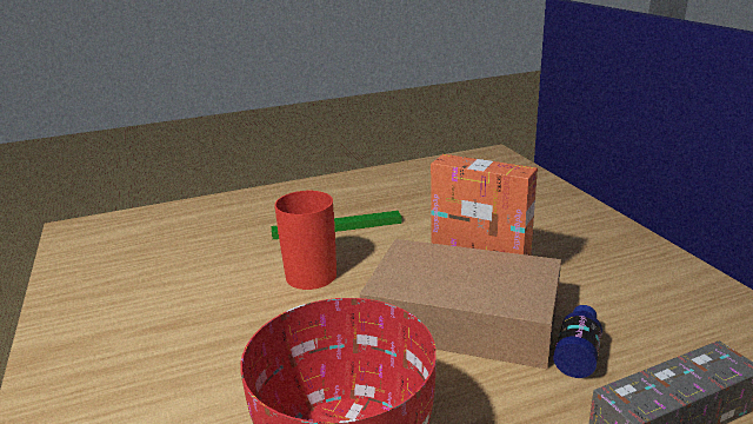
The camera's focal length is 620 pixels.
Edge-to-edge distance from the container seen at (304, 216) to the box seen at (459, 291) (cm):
8.8
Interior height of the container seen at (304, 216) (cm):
12.3
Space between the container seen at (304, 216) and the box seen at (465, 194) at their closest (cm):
14.5
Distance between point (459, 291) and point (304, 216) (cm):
24.6
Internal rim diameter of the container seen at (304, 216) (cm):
8.2
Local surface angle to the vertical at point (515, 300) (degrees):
90
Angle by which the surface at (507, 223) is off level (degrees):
90
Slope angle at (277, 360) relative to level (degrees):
84
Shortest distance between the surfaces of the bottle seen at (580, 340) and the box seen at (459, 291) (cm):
0.6
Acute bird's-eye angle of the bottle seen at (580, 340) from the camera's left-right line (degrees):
67
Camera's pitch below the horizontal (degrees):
26
